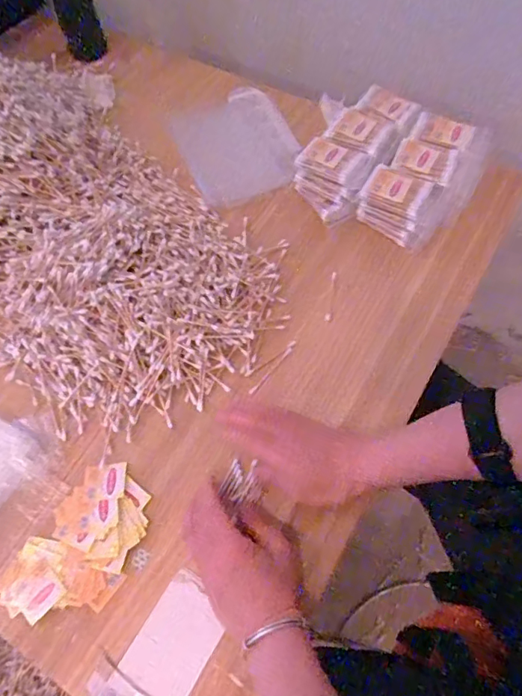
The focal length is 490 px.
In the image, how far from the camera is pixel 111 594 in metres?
0.45

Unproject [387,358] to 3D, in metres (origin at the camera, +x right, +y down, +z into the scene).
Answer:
(0.145, 0.012, 0.563)

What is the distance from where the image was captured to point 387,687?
0.32 m

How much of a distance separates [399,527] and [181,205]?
48.9 cm

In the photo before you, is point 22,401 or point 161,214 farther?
point 161,214

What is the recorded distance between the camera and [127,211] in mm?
609

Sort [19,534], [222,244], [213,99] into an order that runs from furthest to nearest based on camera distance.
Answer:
[213,99]
[222,244]
[19,534]

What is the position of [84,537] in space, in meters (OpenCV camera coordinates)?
(-0.171, 0.183, 0.471)

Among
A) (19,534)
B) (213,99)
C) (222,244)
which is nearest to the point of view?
(19,534)

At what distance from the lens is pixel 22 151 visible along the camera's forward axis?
603mm

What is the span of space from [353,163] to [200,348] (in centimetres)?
30.6

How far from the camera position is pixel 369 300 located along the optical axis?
0.60 meters

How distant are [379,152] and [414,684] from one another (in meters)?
0.57

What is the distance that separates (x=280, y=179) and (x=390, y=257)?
196mm

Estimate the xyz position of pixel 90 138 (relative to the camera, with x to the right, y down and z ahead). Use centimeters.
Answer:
(-23.9, -29.3, 68.7)

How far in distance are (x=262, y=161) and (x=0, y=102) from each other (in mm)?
344

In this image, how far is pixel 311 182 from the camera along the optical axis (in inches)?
25.63

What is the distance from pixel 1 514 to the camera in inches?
19.00

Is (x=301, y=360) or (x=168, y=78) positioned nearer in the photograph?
(x=301, y=360)

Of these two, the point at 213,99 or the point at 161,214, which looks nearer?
the point at 161,214

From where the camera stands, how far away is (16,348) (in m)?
0.56

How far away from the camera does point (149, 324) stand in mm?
546

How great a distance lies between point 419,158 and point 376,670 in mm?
555
